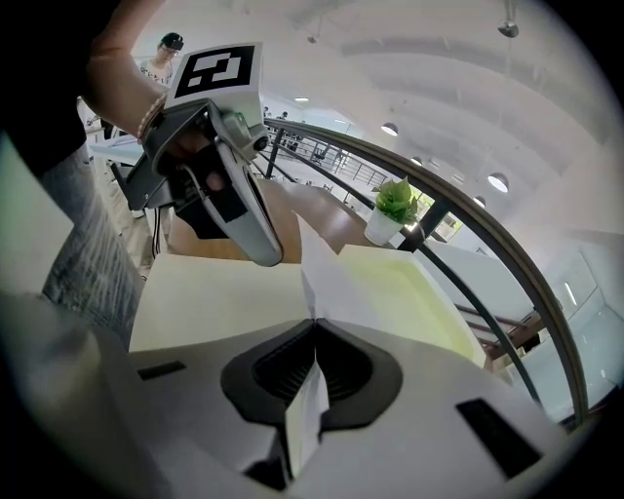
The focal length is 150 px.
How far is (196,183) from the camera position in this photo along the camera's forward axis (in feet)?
0.27

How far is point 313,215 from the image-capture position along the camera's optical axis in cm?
43.0

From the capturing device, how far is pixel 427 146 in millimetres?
3595

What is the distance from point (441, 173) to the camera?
3.89m

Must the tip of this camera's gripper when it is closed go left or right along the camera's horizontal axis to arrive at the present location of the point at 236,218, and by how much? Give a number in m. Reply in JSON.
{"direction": "left", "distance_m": 0.049}

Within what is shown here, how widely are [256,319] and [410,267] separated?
0.34m

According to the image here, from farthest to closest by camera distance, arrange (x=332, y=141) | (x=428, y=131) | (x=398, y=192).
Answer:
(x=428, y=131) > (x=332, y=141) > (x=398, y=192)

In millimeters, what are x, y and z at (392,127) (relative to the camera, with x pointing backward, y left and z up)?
(-3216, -2216, 3470)

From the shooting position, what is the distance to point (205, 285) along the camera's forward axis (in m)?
0.17

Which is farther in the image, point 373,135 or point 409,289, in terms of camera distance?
point 373,135

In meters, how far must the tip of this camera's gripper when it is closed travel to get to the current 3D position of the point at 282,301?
0.10

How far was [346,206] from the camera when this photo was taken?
2.048 feet

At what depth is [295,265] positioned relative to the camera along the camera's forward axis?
0.837 ft

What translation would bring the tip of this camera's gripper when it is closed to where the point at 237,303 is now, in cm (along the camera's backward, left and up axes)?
(-6.3, 9.1, -1.7)

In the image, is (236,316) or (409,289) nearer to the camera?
(236,316)

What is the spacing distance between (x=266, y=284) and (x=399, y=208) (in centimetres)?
38.0

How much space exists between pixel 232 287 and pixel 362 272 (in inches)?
9.38

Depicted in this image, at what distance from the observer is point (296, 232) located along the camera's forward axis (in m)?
0.33

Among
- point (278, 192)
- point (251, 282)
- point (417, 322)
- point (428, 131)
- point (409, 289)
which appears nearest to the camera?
point (251, 282)

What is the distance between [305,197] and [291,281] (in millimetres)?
374

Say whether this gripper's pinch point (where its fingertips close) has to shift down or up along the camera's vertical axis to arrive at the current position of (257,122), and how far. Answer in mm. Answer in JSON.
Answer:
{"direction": "up", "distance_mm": 170}

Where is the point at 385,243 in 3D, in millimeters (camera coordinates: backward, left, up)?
(-442, -225, 18)

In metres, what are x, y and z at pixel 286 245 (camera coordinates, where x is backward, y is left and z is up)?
(-0.289, 0.056, 0.007)

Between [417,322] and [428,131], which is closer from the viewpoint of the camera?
[417,322]

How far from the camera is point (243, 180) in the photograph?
0.311 ft

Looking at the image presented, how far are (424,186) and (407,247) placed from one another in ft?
0.77

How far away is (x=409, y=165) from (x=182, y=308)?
70.5cm
